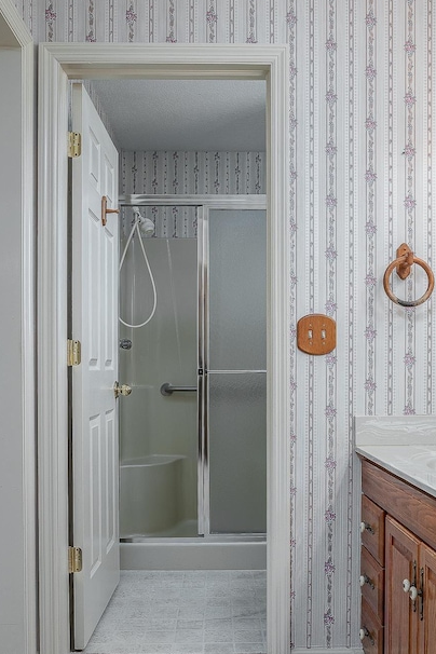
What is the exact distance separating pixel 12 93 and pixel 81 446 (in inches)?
50.2

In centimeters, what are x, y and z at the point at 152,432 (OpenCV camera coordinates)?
(-39, 63, 374)

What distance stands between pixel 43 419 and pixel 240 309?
1735mm

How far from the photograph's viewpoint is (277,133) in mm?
2333

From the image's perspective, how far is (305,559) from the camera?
2.26 metres

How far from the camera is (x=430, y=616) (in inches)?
58.1

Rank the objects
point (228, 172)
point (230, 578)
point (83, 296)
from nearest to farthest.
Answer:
point (83, 296) → point (230, 578) → point (228, 172)

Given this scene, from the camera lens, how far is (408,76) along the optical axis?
236cm

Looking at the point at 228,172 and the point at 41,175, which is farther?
the point at 228,172

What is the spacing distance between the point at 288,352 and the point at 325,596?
905 mm

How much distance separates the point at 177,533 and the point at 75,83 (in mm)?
2396

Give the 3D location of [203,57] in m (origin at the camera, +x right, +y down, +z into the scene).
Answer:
(-0.05, -0.96, 2.34)

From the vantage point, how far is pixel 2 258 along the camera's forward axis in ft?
7.29

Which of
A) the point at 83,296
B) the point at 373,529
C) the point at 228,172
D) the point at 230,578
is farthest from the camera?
the point at 228,172

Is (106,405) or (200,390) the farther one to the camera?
(200,390)

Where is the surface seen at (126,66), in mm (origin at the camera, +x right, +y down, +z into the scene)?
(-328, -937, 2375)

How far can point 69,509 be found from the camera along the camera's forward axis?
94.6 inches

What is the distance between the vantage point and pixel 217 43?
7.72 ft

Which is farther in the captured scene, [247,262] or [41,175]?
[247,262]

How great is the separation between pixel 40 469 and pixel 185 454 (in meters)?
1.55

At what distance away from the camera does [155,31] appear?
2.37m

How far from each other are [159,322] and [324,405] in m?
1.69

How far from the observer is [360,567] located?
2236 millimetres
